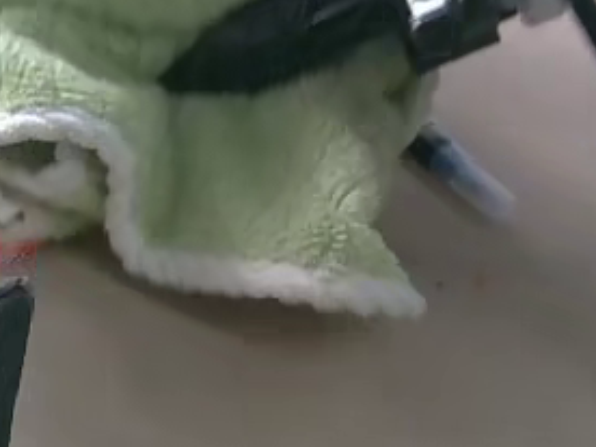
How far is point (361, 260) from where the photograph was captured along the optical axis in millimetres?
210

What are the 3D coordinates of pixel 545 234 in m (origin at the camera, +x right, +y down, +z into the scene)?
(0.079, 0.004, 0.278)

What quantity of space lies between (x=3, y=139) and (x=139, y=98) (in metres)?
0.04

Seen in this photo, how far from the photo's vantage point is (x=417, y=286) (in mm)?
253

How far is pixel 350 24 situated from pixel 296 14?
1.5 cm

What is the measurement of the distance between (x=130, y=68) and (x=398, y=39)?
0.253ft

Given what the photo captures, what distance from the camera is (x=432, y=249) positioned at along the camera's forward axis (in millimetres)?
267

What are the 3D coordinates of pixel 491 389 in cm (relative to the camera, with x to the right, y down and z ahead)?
(5.1, 4.4, 22.7)

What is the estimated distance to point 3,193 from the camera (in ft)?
0.75

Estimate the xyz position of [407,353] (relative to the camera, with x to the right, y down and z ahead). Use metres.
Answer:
(0.030, 0.036, 0.233)

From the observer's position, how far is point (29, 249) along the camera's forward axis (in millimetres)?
243

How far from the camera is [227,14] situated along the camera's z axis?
0.25m

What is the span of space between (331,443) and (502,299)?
76 mm

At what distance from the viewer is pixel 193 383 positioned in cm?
21.5

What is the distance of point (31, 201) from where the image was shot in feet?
0.76

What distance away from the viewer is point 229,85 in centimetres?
24.8
